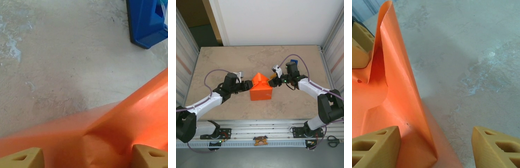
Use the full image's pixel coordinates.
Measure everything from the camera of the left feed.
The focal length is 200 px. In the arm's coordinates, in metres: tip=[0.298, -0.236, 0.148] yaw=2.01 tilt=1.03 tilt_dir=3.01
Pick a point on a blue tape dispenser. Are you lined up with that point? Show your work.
Blue tape dispenser: pixel (147, 7)
Spot straight below the gripper: (85, 154)
Gap right in the image ≈ 0.229 m
Gap up in the image ≈ 0.269 m
Image right, in the arm's axes = (cos(yaw), sin(yaw)) = (cos(2.01), sin(2.01)) = (-0.425, 0.905)
Image up, in the arm's axes = (-sin(yaw), cos(yaw)) = (-0.905, -0.425)
Move = gap right × image right + gap up × image up = 0.229 × (-0.425, 0.905) + 0.269 × (-0.905, -0.425) = (-0.341, 0.093) m
New position = tip + move = (0.298, -0.236) + (-0.341, 0.093) = (-0.043, -0.143) m
Distance to move = √((-0.341)² + 0.093²) = 0.353 m
Lined up (within 0.02 m)? 0.353 ≥ 0.02, so no
